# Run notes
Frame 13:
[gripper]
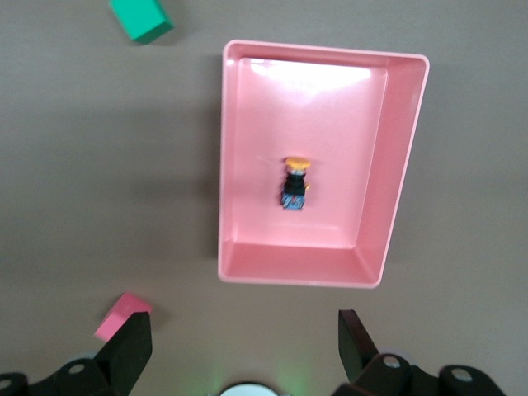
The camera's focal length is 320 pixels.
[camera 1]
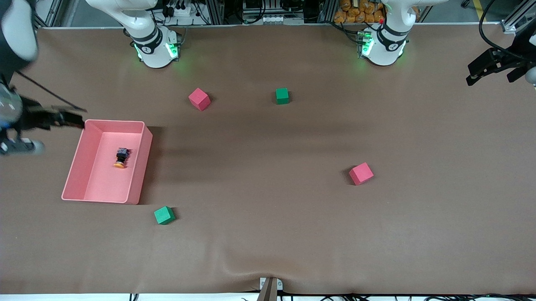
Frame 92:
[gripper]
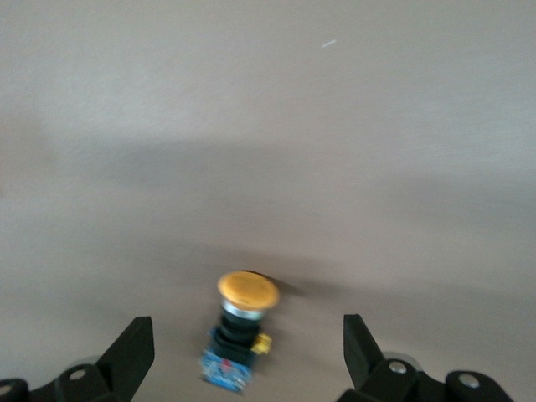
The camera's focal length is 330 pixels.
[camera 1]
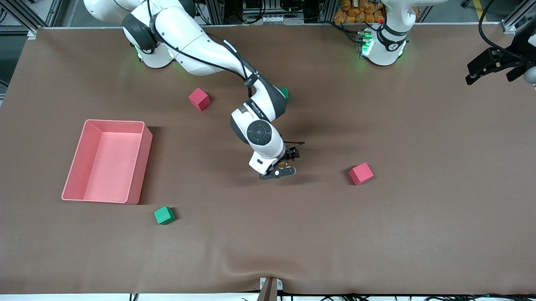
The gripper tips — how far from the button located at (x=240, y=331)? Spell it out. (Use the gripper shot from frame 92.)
six centimetres

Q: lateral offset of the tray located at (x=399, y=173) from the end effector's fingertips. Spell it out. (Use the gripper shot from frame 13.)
right: nineteen centimetres

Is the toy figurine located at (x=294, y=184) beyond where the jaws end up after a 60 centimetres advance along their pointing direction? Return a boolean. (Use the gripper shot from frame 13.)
false

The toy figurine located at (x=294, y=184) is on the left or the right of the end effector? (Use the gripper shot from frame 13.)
right

